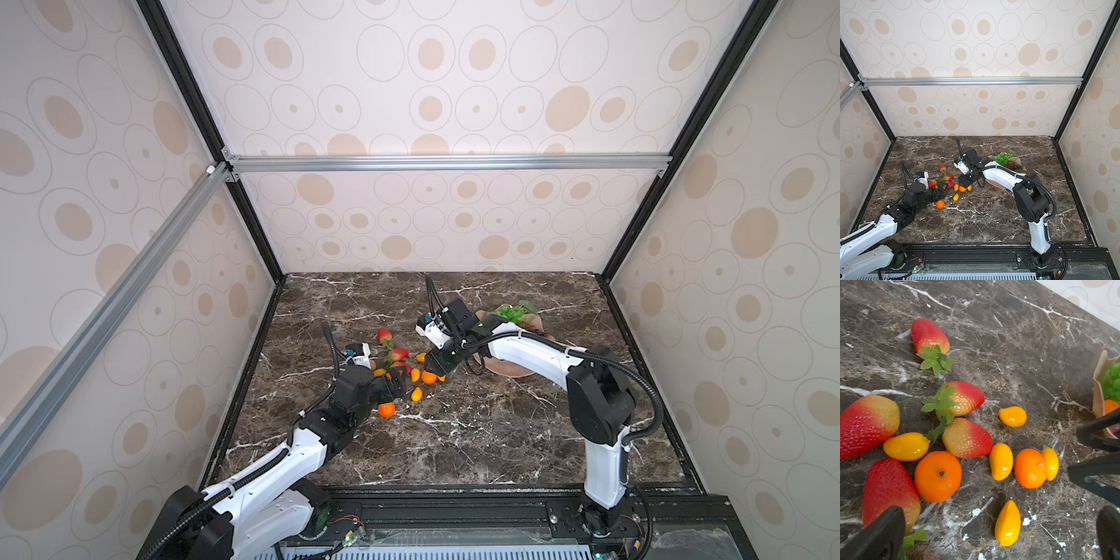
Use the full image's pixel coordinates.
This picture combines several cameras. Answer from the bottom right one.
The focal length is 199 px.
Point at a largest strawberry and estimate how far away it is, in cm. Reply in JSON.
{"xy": [861, 426], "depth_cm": 16.5}
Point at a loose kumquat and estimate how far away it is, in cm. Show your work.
Position in the image: (1007, 523)
Endpoints: (997, 519), (1020, 527)
Apparent size = √((1020 − 997)² + (527 − 519)²) = 24 px
Physical size ≈ 2.4 cm
Depth = focal length × physical size / apparent size = 199 × 2.4 / 24 = 19.9 cm
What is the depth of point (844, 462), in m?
0.17
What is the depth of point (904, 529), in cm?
9.7
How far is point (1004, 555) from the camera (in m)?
0.20
